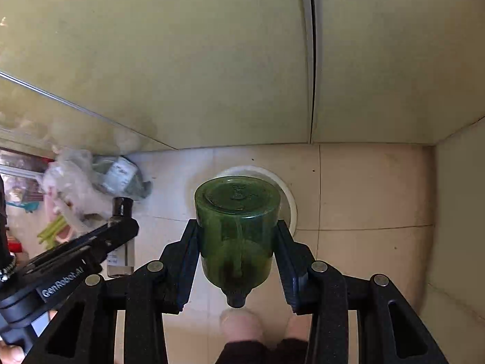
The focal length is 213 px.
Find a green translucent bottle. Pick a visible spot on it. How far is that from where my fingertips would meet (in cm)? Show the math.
Where the fingertips would meet: at (236, 233), depth ≈ 12.9 cm
Green translucent bottle: at (237, 221), depth ≈ 9.5 cm
Forward = object depth - fingertip depth = 9.5 - 12.9 = -3.4 cm
Right of the fingertips ≈ 0.0 cm
Down from the fingertips ≈ -1.5 cm
Total distance = sqrt(forward^2 + right^2 + down^2) = sqrt((-3.4)^2 + 0.0^2 + (-1.5)^2) = 3.7 cm
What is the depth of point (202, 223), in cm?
10.4
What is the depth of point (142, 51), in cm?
18.6
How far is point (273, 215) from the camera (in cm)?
10.1
